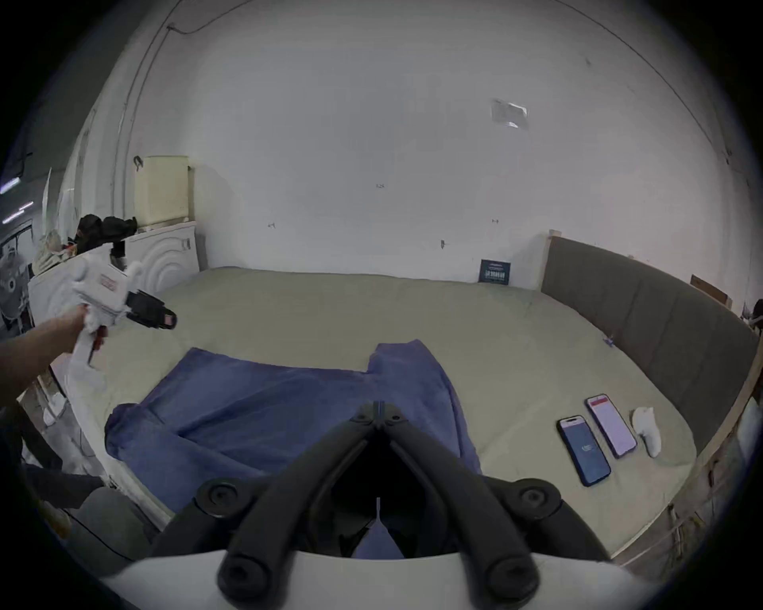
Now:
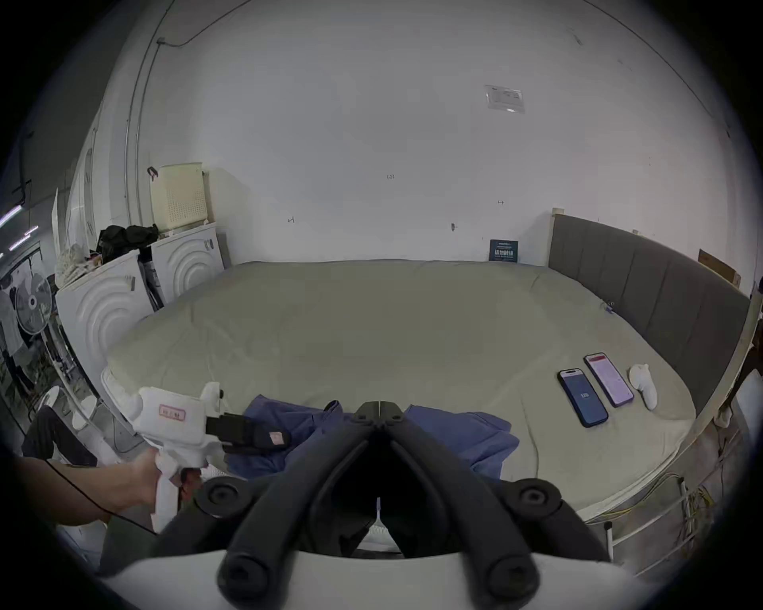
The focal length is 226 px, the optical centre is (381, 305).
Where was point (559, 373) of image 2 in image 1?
[559, 422]
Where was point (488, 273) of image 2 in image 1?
[479, 297]
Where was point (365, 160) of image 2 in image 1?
[354, 166]
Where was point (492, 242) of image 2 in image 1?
[483, 262]
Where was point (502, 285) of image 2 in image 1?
[493, 311]
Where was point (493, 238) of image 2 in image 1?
[484, 258]
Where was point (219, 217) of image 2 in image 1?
[200, 216]
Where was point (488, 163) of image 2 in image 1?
[485, 179]
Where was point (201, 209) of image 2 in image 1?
[182, 206]
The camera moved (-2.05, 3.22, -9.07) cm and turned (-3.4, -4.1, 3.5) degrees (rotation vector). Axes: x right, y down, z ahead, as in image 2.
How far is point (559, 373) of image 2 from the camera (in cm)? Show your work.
In image 1: (559, 422)
Lens distortion: too large to triangulate
Estimated depth ≈ 37.6 cm
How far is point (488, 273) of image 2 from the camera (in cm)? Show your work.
In image 1: (479, 297)
Lens distortion: too large to triangulate
Estimated depth ≈ 96.1 cm
